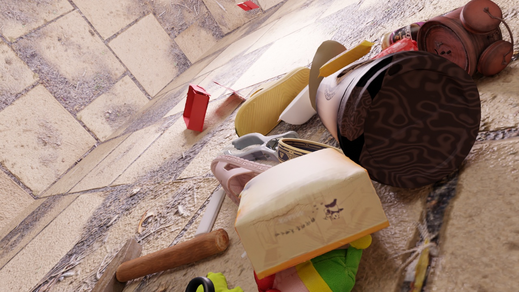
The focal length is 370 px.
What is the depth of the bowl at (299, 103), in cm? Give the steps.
Endpoints: (308, 87), (279, 118)
Physical size ≈ 9.7 cm
Apparent size = √((308 - 279)² + (118 - 87)²) = 42 px
Distance from the camera = focal length × physical size / apparent size = 370 × 9.7 / 42 = 85.5 cm
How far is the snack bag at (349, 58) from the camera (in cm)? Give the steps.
Endpoints: (318, 74), (374, 43)
Physical size ≈ 9.4 cm
Apparent size = √((374 - 318)² + (74 - 43)²) = 64 px
Distance from the camera = focal length × physical size / apparent size = 370 × 9.4 / 64 = 54.3 cm
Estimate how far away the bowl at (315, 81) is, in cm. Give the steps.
Endpoints: (342, 44), (311, 105)
Physical size ≈ 14.3 cm
Apparent size = √((342 - 311)² + (105 - 44)²) = 68 px
Distance from the camera = focal length × physical size / apparent size = 370 × 14.3 / 68 = 77.8 cm
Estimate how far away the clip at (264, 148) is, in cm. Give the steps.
Endpoints: (220, 154), (298, 136)
Physical size ≈ 15.7 cm
Apparent size = √((298 - 220)² + (154 - 136)²) = 80 px
Distance from the camera = focal length × physical size / apparent size = 370 × 15.7 / 80 = 72.6 cm
